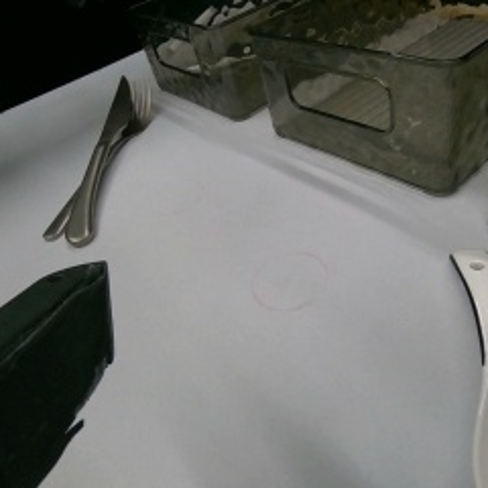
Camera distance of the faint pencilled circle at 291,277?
227 mm.

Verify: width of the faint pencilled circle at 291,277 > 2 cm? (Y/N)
Y.

